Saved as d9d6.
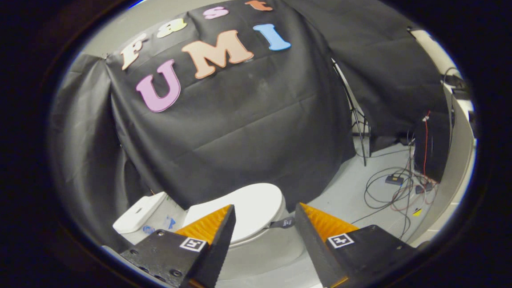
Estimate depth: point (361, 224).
343 mm.
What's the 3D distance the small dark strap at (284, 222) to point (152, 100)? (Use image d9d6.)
899 mm.
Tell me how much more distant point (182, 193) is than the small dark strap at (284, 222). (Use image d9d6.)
434 mm.
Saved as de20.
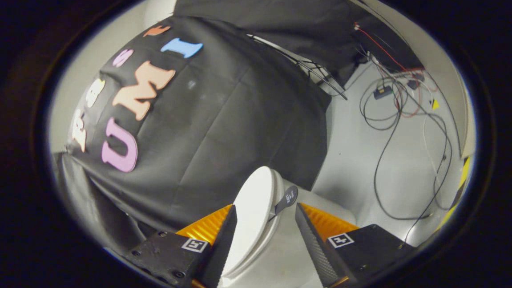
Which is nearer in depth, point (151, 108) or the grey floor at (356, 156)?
The grey floor at (356, 156).
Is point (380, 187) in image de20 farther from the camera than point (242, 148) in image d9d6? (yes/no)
No.
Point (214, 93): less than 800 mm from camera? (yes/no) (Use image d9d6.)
Yes.
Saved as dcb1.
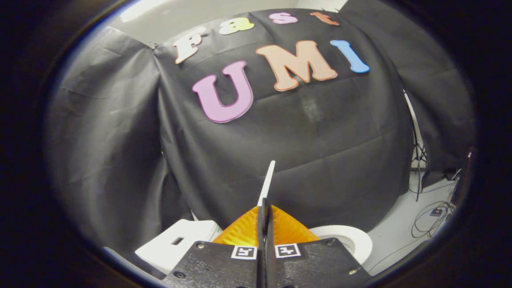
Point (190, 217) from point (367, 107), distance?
999 mm.
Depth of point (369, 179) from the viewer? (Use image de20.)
331 mm.
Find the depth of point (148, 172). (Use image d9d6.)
616 mm.
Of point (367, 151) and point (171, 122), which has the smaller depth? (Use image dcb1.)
Point (367, 151).
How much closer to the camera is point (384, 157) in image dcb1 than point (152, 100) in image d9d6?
156 mm.
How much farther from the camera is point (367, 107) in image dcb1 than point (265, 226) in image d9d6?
237 mm.
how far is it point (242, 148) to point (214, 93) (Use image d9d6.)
342 mm.
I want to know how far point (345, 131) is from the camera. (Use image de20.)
603 mm.
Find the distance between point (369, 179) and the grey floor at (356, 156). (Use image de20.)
145 mm.
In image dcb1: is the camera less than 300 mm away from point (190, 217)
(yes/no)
No.
